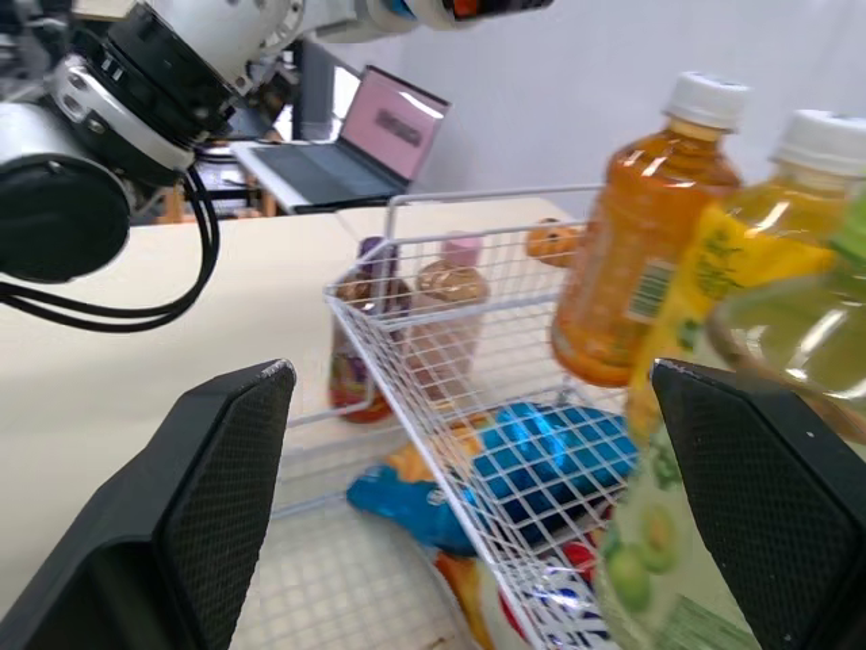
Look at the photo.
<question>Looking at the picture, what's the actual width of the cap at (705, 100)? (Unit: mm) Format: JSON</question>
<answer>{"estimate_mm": 22}</answer>
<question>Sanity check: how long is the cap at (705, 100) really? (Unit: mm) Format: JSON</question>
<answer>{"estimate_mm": 31}</answer>
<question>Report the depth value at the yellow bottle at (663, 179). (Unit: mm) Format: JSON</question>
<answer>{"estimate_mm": 239}</answer>
